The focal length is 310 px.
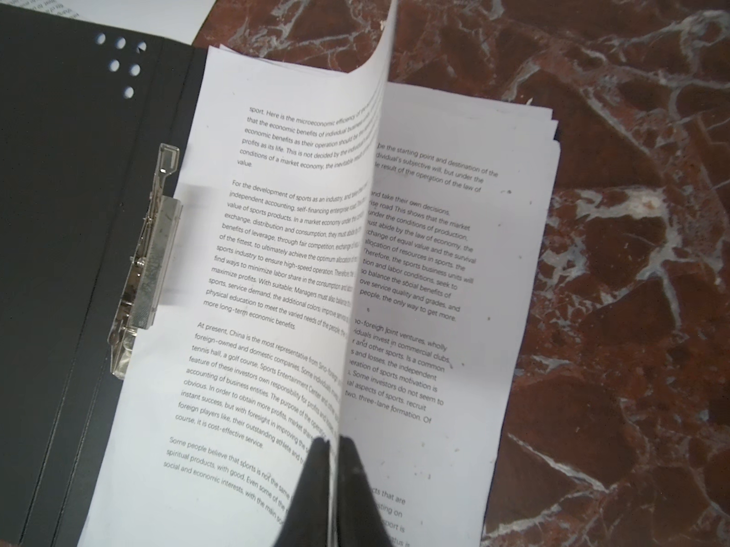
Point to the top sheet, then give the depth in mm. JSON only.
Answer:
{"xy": [280, 285], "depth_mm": 179}

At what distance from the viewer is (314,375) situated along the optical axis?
0.18 meters

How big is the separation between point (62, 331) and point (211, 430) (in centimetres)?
11.1

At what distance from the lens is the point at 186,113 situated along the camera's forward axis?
186 millimetres

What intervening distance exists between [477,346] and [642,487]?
0.11 metres

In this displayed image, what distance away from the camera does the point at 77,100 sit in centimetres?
18.2

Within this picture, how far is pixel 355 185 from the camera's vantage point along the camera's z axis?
18.7 centimetres

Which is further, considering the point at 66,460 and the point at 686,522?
the point at 686,522

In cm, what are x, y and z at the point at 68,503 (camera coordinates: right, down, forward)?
(-17.7, 12.9, 16.2)

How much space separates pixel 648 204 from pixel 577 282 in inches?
2.36

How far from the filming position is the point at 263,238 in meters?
0.18

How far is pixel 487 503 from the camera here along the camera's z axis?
0.590 feet

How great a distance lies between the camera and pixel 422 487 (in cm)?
17.5

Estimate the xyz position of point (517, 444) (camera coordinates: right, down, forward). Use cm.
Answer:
(8.4, 9.0, 18.4)

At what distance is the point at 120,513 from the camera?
0.16m

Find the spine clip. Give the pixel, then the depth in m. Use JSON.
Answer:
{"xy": [148, 265], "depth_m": 0.154}

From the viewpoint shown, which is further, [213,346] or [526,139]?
[526,139]

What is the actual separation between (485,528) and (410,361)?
94 millimetres
